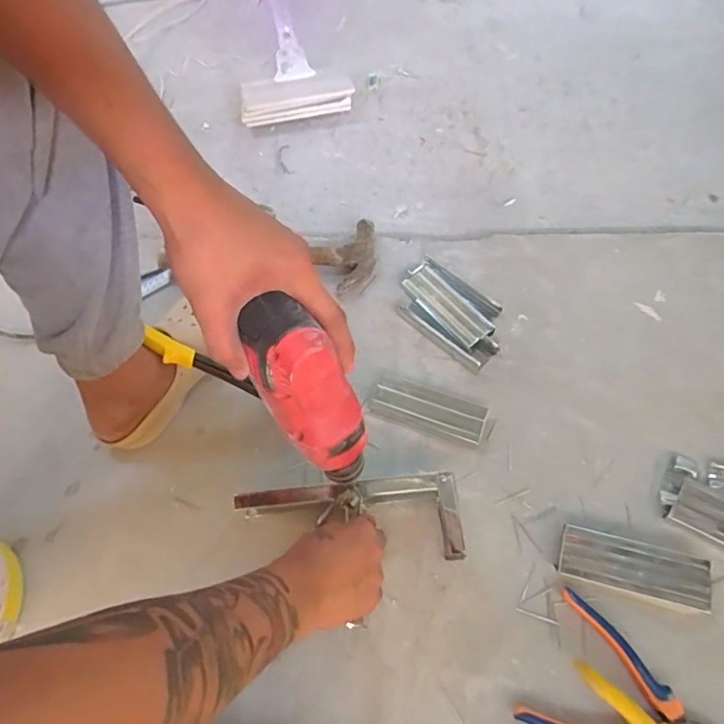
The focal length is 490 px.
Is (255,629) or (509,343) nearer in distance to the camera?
(255,629)

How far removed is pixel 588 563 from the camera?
512 millimetres

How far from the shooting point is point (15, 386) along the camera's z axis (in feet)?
2.390

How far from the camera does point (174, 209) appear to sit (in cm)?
28.7

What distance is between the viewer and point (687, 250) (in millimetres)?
715

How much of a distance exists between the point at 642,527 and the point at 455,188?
594 mm

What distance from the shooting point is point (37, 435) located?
2.076ft

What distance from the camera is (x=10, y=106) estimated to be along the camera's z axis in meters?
0.312

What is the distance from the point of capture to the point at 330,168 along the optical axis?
91.8 centimetres

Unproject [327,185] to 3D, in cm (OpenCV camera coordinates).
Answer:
(-6.2, -31.7, 88.6)

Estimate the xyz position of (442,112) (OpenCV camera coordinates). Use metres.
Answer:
(0.162, -0.499, 0.990)

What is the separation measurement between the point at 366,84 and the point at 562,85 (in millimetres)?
395

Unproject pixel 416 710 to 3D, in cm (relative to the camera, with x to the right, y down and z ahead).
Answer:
(5.1, 32.6, 46.4)

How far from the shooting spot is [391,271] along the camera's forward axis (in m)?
0.725

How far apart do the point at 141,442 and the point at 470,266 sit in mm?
509

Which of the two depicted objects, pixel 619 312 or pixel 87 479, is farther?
pixel 619 312

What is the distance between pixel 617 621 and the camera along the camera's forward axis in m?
0.489

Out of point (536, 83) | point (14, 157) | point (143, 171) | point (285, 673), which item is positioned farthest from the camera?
point (536, 83)

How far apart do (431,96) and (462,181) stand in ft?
0.913

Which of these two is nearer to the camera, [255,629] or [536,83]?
[255,629]

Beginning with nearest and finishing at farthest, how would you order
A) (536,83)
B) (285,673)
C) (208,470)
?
(285,673)
(208,470)
(536,83)

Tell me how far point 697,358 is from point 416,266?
0.391 metres

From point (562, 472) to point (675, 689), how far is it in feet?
0.710
